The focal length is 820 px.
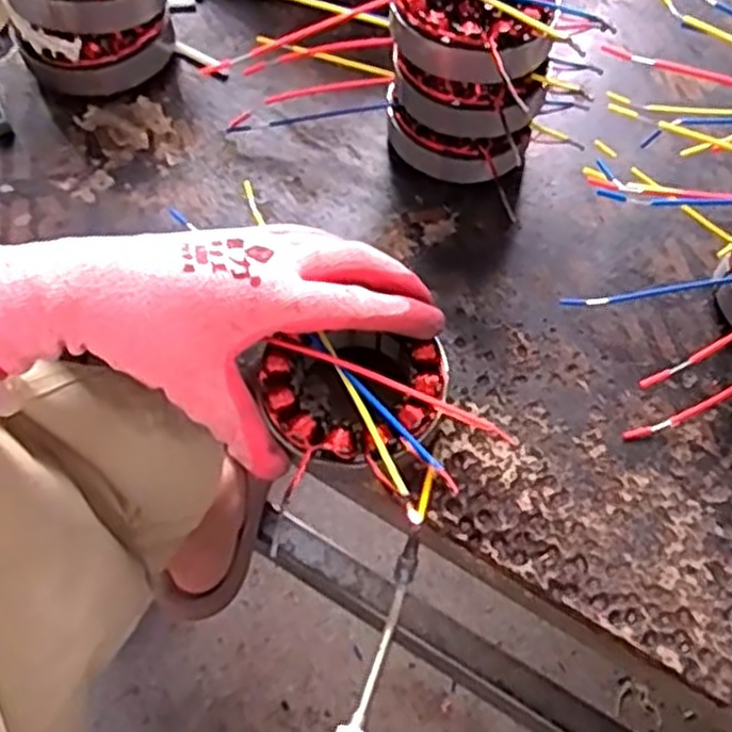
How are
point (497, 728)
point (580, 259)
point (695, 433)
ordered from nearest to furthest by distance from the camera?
point (695, 433) < point (580, 259) < point (497, 728)

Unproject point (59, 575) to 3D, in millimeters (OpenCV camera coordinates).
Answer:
(-157, 107, 472)

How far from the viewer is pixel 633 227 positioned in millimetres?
467

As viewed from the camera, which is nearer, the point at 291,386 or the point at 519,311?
the point at 291,386

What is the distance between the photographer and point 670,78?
52.8 cm

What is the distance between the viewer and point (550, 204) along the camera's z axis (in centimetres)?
47.8

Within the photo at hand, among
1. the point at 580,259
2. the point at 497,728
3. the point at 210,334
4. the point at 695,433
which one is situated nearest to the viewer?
the point at 210,334

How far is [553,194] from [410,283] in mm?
145

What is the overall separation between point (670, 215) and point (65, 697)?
17.26 inches

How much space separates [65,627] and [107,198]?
0.761 feet

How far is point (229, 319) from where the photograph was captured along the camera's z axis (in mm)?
356

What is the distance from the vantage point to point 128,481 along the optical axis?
53.2 centimetres

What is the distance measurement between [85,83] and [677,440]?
39.2 centimetres

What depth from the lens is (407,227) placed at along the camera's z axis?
1.527ft

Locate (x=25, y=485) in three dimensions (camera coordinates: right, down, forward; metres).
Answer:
(-0.167, 0.057, 0.449)

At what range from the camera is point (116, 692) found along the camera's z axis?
90.4cm

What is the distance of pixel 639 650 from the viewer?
1.195ft

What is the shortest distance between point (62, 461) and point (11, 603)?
7.7 centimetres

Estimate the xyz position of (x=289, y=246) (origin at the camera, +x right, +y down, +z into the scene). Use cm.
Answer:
(-3.3, -5.5, 37.3)

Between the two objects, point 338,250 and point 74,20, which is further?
point 74,20

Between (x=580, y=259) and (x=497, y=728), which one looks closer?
(x=580, y=259)

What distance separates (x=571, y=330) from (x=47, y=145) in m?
0.32

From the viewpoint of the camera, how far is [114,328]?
34.8cm
